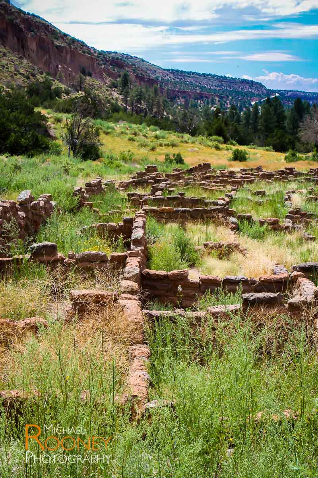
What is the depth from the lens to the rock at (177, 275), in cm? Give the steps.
Edge pixels: (167, 275), (188, 274)
Physical size across the view: about 36.2 cm
Apparent size = sqrt((188 - 167)^2 + (275 - 274)^2) = 21 px
Focal length: about 390 px
Depth = focal length * physical size / apparent size = 390 * 36.2 / 21 = 672.3 cm
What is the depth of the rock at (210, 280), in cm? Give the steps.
Edge pixels: (199, 279), (221, 281)
Physical size across the view: about 38.3 cm
Apparent size = sqrt((221 - 199)^2 + (281 - 279)^2) = 22 px
Depth = focal length * physical size / apparent size = 390 * 38.3 / 22 = 679.0 cm
